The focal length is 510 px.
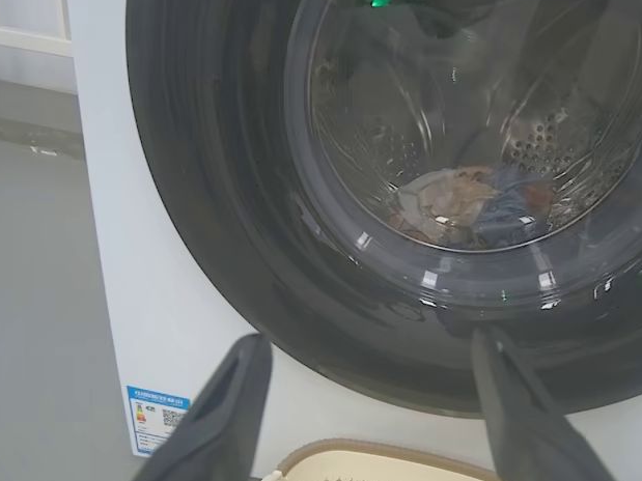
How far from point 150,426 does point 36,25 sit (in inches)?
37.35

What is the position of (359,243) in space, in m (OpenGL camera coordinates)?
(0.030, -0.002, -0.401)

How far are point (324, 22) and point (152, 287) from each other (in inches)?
10.21

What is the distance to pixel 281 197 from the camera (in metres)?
0.377

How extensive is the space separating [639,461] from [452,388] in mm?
236

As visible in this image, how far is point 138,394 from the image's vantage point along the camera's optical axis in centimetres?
52.7

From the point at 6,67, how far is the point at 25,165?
257 mm

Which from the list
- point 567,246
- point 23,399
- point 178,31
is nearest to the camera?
point 178,31

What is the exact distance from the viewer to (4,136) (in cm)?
121.0

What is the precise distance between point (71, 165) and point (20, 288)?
1.486 ft

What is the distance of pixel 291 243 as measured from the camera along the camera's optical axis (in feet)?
1.252

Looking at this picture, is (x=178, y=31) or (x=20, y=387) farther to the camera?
(x=20, y=387)

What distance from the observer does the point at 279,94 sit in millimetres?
352

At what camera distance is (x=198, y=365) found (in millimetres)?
486

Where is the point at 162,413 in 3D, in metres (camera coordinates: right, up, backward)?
(-0.161, -0.177, -0.535)

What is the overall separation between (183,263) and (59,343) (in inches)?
16.45

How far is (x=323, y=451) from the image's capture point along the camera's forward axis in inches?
18.44

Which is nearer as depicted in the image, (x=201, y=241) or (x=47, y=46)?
(x=201, y=241)

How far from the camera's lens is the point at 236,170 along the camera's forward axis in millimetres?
361

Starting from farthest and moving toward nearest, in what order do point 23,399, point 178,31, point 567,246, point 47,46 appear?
point 47,46 > point 23,399 > point 567,246 > point 178,31

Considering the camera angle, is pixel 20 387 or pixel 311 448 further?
pixel 20 387

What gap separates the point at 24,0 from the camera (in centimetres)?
109.0

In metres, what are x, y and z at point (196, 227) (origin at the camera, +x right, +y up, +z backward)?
(-0.087, 0.009, -0.372)
